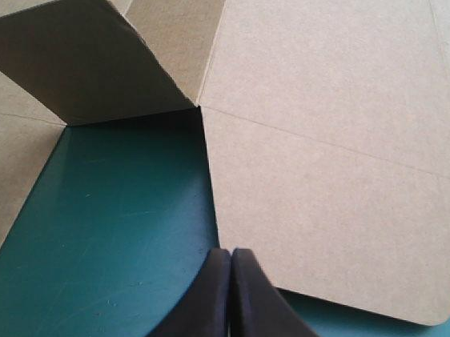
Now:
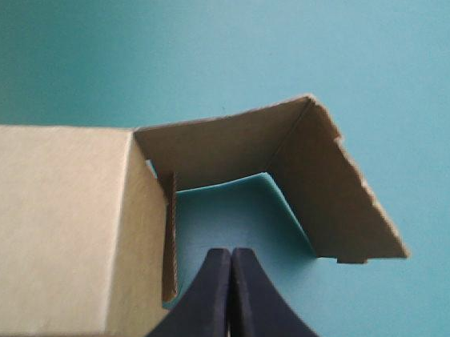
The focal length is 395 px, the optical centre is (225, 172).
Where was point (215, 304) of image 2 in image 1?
on the gripper
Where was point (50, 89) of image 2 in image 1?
out of view
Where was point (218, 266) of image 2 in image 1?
on the gripper
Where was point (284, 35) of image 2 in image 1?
out of view
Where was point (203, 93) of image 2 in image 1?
out of view
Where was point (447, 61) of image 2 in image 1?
out of view
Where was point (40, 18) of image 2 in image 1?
out of view
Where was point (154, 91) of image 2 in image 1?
out of view
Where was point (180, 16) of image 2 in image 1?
out of view
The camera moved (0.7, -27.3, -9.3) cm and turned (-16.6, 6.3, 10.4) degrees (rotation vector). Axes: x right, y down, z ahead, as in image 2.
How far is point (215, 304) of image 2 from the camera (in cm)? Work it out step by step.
Match in image 1: it moves with the camera, so can't triangulate
Depth ≈ 8.7 cm
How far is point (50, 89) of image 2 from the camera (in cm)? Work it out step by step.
Match in image 1: out of view, so can't triangulate
Depth ≈ 42.4 cm
